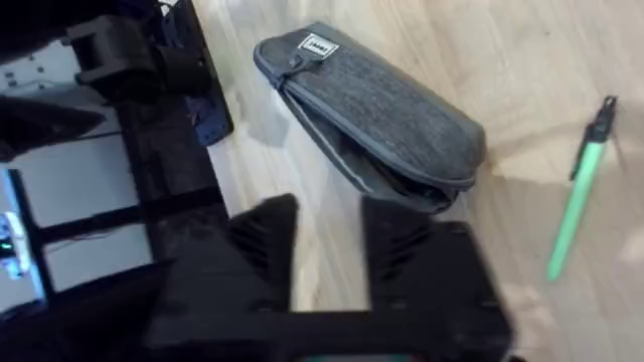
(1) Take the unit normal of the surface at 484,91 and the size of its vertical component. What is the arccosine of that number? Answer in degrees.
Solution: Around 0 deg
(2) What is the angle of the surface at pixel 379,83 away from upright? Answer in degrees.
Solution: Around 24 deg
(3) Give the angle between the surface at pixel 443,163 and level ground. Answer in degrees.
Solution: Around 57 deg
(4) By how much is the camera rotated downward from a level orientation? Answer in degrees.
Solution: Around 51 deg
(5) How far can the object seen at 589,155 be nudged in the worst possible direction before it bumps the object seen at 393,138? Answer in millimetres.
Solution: Around 60 mm
